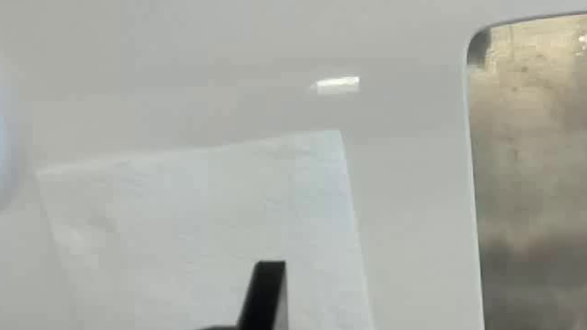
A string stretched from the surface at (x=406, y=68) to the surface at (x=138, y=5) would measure 6.1in.
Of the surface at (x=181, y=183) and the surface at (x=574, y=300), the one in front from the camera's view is the surface at (x=181, y=183).
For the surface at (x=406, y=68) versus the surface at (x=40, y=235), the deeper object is the surface at (x=40, y=235).
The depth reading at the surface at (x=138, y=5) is 15.3in.
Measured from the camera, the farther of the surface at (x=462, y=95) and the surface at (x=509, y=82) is the surface at (x=509, y=82).
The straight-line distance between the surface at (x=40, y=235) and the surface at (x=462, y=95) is 10.6in.
